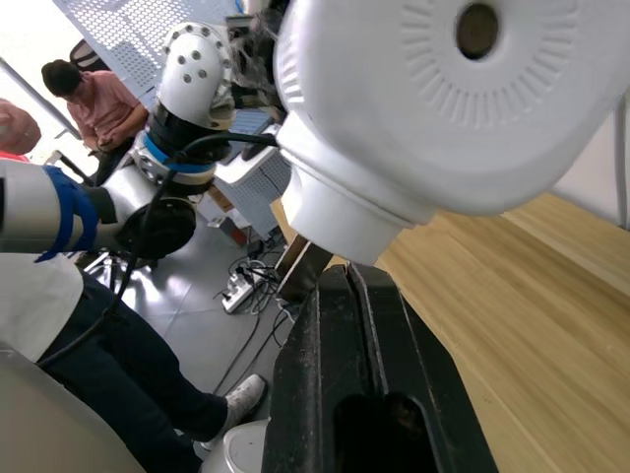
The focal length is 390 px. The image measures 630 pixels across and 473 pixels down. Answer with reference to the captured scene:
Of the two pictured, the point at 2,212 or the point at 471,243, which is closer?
the point at 2,212

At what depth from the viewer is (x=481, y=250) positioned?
457mm

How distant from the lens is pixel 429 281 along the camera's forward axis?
0.47 m

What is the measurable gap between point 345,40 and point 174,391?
103.4 centimetres

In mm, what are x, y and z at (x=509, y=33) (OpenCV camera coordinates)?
(38, -39, 74)

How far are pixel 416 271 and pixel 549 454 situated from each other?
23.7cm

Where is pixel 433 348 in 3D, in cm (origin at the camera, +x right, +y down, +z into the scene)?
(2.0, 2.0, 6.7)

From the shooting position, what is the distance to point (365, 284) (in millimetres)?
76

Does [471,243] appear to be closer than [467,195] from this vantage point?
No

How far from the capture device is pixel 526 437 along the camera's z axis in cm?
31.2

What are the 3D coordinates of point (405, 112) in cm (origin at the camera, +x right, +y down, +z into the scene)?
(1.7, -2.3, 7.3)

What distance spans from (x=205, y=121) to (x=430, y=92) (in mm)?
244

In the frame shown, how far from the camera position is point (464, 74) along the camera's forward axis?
76 mm

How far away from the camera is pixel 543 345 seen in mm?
351

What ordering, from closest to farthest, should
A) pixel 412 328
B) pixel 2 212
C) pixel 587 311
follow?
1. pixel 412 328
2. pixel 2 212
3. pixel 587 311

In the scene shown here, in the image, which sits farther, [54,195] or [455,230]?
[455,230]

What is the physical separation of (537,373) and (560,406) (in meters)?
0.03

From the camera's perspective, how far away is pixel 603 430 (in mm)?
288

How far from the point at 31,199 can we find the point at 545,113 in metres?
0.30

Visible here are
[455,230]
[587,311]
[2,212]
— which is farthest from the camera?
[455,230]

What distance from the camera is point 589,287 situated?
0.36 m

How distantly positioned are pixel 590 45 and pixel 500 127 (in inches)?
0.85

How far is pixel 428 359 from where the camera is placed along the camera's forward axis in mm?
64
